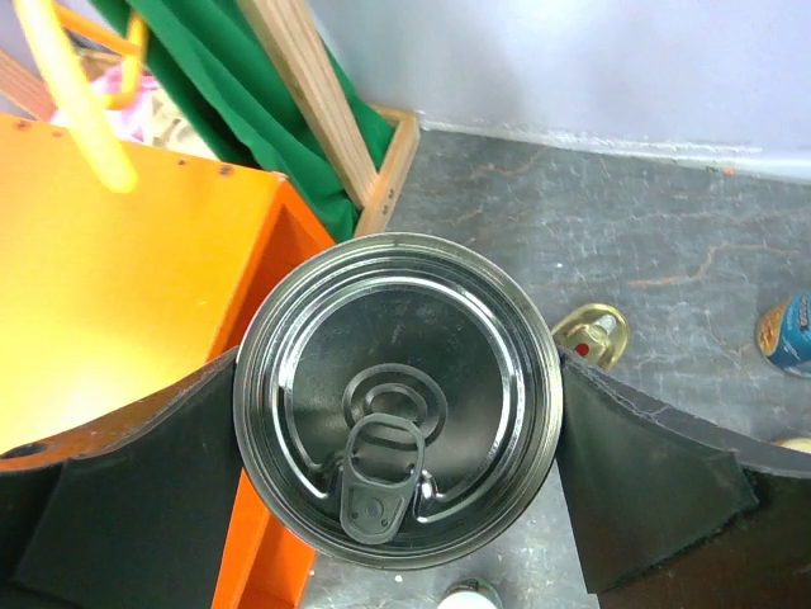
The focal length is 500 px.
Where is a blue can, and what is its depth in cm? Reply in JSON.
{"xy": [783, 333], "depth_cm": 48.3}
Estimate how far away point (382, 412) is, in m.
0.131
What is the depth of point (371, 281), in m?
0.129
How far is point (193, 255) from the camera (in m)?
0.280
